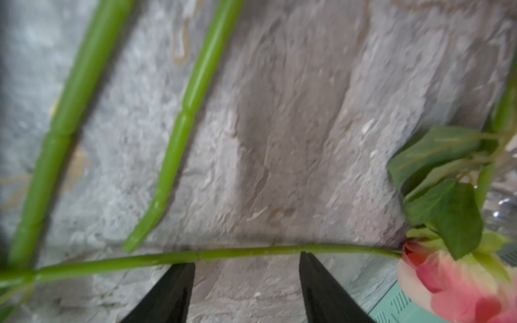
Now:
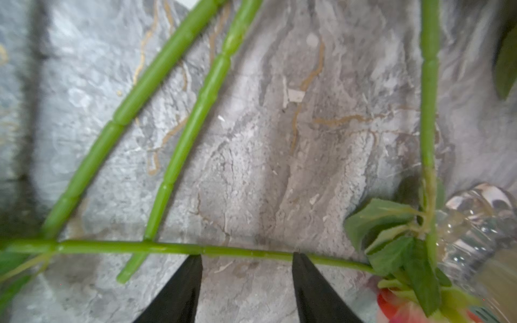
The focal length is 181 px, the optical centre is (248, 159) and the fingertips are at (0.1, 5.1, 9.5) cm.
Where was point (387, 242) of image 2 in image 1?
[432, 186]
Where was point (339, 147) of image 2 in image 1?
[410, 50]
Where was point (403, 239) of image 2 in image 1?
[448, 182]
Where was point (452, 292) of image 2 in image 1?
[487, 236]
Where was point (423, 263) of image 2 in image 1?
[461, 207]
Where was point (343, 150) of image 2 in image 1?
[413, 56]
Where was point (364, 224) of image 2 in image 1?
[408, 166]
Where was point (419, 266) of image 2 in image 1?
[456, 211]
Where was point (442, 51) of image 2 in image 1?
out of view
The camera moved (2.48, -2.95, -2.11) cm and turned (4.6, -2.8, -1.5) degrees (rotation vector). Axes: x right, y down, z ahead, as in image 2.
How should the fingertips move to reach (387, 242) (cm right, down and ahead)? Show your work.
Match in image 1: (432, 186)
Lens distortion: small
Corrected for the turn = (432, 186) rotated by (-4.6, 2.8, 1.5) degrees = (453, 208)
Disparity in x = 453 − 387 = 66 px
Pixels from centre = 453 − 248 = 205 px
Depth = (focal length × move right − pixels from centre × move ahead) / disparity = (181 × 2.48 − 205 × (-2.11)) / 66 = (448.88 − (-432.55)) / 66 = 881.43 / 66 = 13.4 cm
Right of the camera ≈ 10.4 cm
Down from the camera ≈ 5.8 cm
Offset = (right, down, depth) − fingertips = (10.4, 5.8, 13.4) − (0.1, 5.1, 9.5) = (10.3, 0.7, 3.9) cm
Between the fingers? no
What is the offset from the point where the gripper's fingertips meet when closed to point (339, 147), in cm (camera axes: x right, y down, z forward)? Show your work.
Match in image 1: (410, 50)
Lens distortion: small
Corrected for the turn = (410, 50) rotated by (-4.6, 2.8, 1.5) degrees = (422, 69)
Disparity in x = 422 − 339 = 83 px
Pixels from centre = 422 − 248 = 174 px
Depth = (focal length × move right − pixels from centre × move ahead) / disparity = (181 × 2.48 − 174 × (-2.11)) / 83 = (448.88 − (-367.14)) / 83 = 816.02 / 83 = 9.8 cm
Right of the camera = (x − centre x) × depth / focal length = (339 − 248) × 9.8 / 181 = 4.9 cm
Down from the camera = (y − centre y) × depth / focal length = (147 − 159) × 9.8 / 181 = -0.6 cm
Offset = (right, down, depth) − fingertips = (4.9, -0.6, 9.8) − (0.1, 5.1, 9.5) = (4.8, -5.7, 0.3) cm
Between the fingers? no
